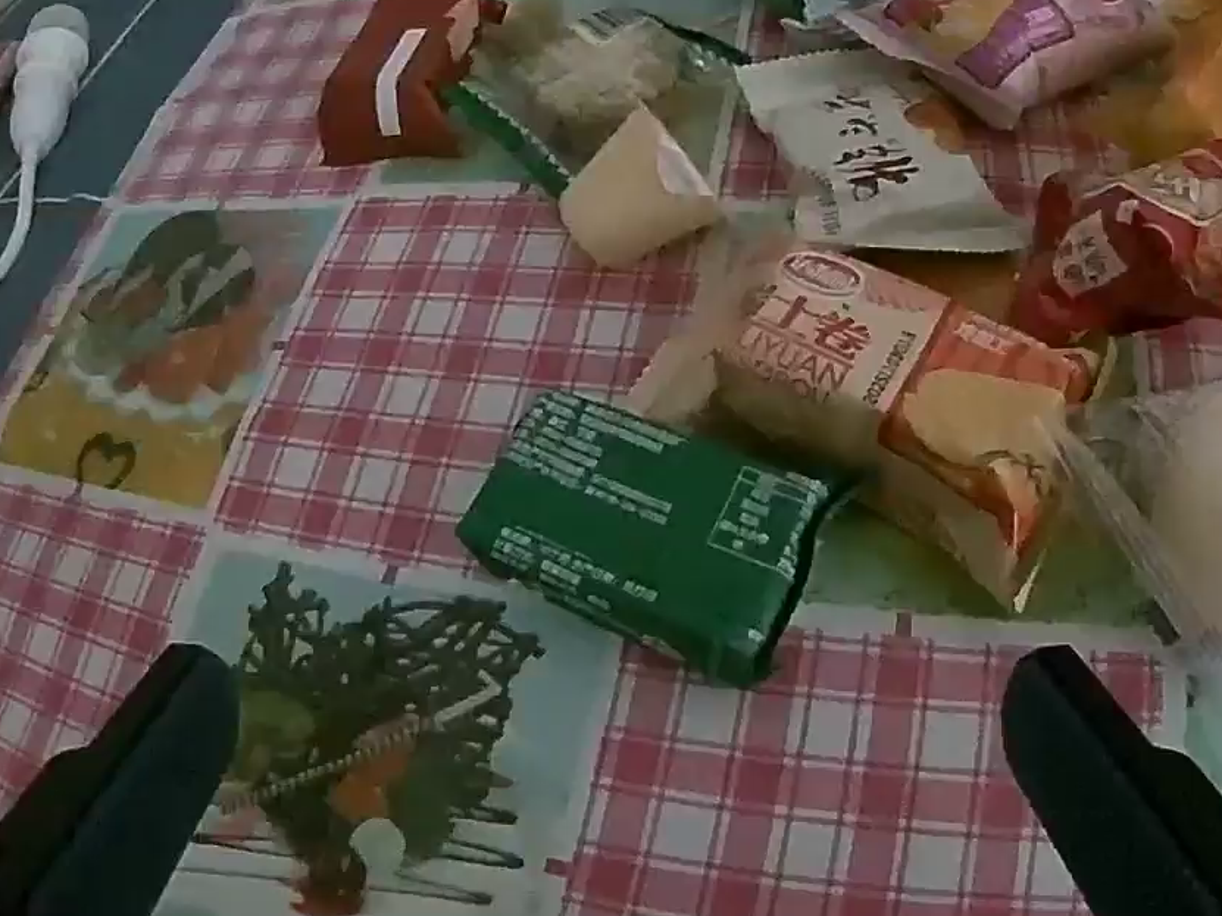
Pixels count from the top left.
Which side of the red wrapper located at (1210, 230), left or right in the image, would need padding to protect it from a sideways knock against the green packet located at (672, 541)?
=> left
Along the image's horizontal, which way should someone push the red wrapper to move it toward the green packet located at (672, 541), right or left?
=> left
